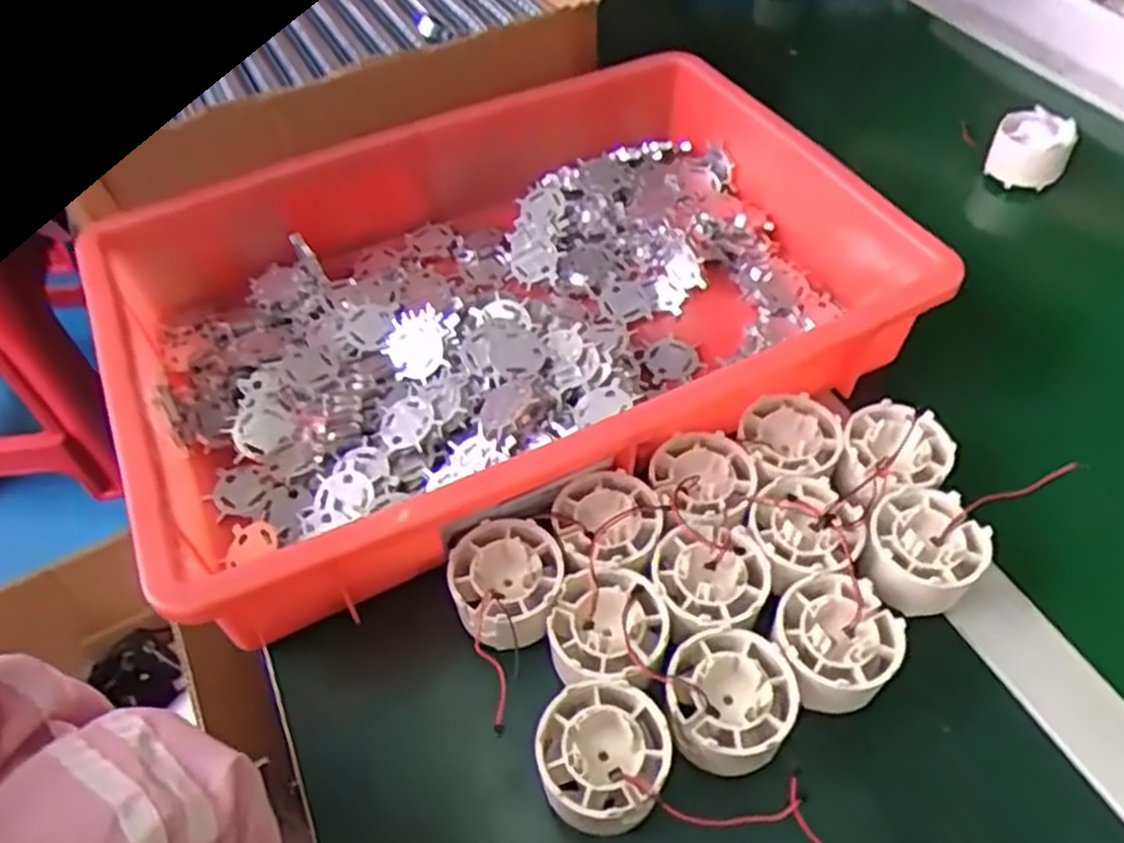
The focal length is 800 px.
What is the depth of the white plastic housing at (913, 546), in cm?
37.9
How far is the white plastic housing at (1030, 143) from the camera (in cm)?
58.7
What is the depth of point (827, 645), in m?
0.334
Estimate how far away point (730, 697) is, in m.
0.322
